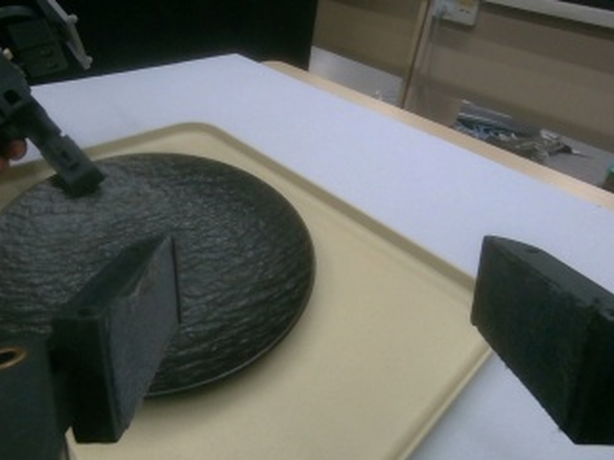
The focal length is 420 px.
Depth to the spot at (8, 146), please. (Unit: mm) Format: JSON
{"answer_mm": 291}
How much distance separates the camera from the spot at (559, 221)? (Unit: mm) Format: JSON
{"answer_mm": 403}
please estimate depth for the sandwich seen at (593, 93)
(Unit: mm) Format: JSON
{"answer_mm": null}
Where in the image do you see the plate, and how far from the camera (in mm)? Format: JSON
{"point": [233, 253], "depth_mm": 296}
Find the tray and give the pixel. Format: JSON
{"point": [382, 324]}
